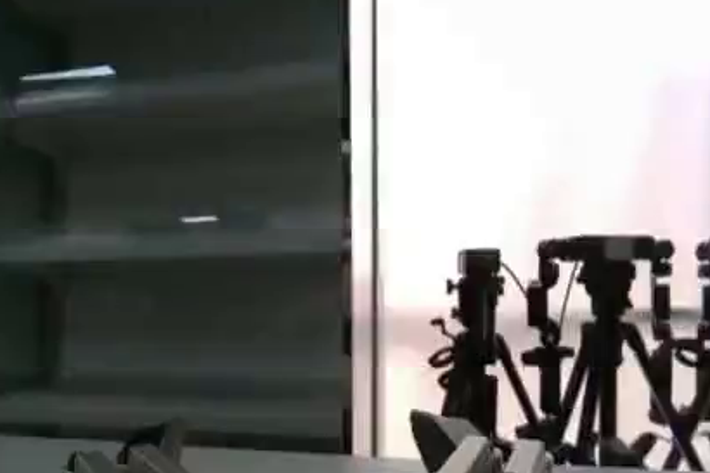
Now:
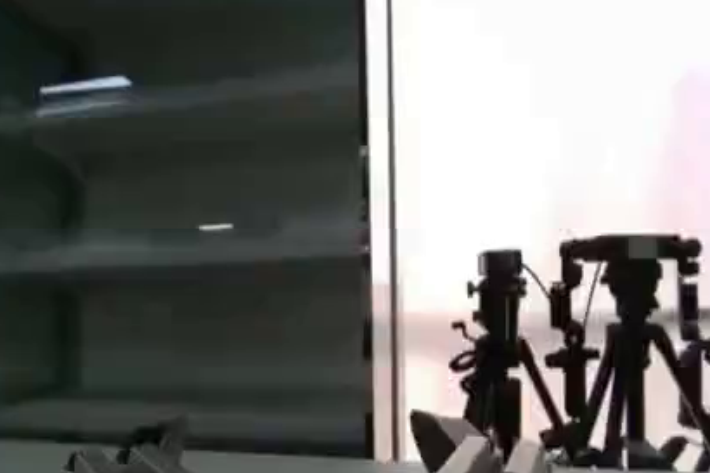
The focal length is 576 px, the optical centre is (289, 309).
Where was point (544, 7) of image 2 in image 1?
[527, 7]
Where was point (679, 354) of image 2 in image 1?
[651, 353]
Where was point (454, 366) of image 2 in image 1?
[433, 362]
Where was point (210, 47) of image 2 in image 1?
[194, 39]
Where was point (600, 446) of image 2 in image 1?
[573, 442]
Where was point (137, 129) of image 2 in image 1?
[120, 120]
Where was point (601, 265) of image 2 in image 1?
[578, 265]
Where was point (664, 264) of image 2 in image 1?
[638, 264]
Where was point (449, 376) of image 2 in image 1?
[427, 372]
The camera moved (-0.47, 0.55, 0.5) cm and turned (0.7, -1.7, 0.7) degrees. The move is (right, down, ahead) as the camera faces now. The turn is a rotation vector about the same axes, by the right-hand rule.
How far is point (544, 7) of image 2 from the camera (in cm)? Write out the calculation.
Same point in image 1: (527, 7)
Lens distortion: small
Without the rotation = (527, 7) rotated by (-0.7, 1.7, -0.7) degrees = (542, 9)
Disparity in x = 542 - 544 = -2 px, too small to triangulate
Estimated depth ≈ 153.1 cm
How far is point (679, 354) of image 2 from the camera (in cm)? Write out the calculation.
Same point in image 1: (651, 353)
Lens distortion: small
Without the rotation = (651, 353) rotated by (-0.7, 1.7, -0.7) degrees = (676, 356)
Disparity in x = 676 - 679 = -3 px, too small to triangulate
Estimated depth ≈ 116.9 cm
